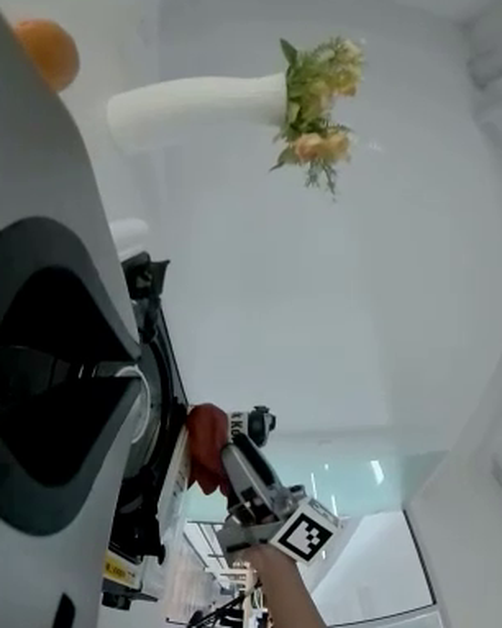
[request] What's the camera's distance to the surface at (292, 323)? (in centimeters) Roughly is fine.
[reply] approximately 109 cm
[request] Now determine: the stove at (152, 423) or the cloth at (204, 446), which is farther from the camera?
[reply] the cloth
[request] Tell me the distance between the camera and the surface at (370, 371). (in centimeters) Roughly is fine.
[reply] approximately 114 cm
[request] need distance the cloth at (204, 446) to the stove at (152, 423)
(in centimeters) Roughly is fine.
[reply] approximately 11 cm
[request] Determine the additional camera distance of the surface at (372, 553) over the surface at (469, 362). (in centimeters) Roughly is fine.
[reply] approximately 65 cm
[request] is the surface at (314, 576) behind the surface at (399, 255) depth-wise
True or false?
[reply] true
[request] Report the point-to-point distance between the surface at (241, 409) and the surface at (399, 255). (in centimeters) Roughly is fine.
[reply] approximately 107 cm
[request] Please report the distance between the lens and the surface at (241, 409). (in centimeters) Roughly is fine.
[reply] approximately 126 cm
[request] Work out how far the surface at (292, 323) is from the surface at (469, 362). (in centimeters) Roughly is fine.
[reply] approximately 107 cm
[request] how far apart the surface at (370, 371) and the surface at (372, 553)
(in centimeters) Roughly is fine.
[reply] approximately 248 cm
